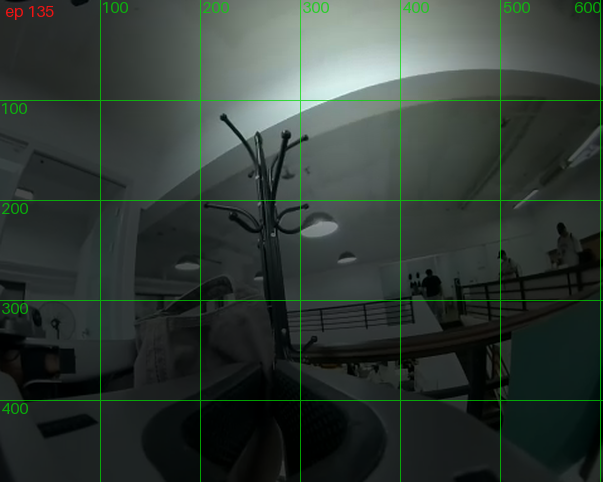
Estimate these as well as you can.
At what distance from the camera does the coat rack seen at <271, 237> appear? About 0.48 m from the camera.
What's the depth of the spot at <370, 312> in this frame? Estimated at 5.60 m.
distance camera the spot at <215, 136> Maybe 1.21 m.
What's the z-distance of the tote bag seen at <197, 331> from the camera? 0.09 m.
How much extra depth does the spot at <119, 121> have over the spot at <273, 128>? Roughly 0.19 m farther from the camera.
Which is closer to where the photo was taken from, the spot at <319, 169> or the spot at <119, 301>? The nearer one is the spot at <119, 301>.
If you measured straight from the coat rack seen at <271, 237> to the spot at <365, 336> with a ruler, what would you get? About 6.04 m apart.
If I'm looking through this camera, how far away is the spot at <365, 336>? About 5.35 m from the camera.
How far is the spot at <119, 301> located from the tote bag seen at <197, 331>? I get 1.62 m.
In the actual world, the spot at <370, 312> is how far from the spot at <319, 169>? Roughly 4.59 m.
